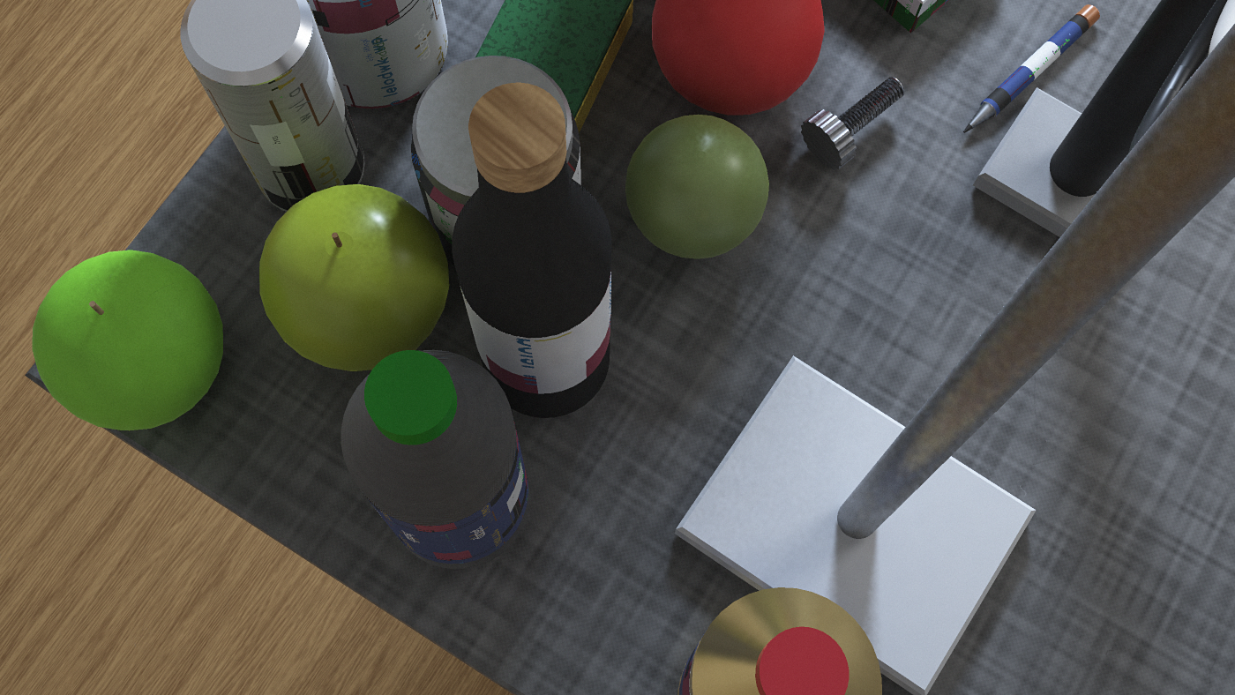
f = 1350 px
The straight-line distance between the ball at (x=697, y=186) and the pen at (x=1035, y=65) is 205 mm.
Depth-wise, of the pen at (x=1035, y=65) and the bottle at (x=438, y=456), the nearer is the bottle.
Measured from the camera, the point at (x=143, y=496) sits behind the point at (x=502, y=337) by 870 mm.
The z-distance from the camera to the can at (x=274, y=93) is 546 mm.
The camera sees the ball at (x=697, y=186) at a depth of 597 mm.
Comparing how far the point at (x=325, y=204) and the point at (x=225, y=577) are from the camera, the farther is the point at (x=225, y=577).
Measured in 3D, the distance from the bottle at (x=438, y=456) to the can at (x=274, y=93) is 175 mm.
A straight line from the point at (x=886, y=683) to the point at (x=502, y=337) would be 232 mm long.
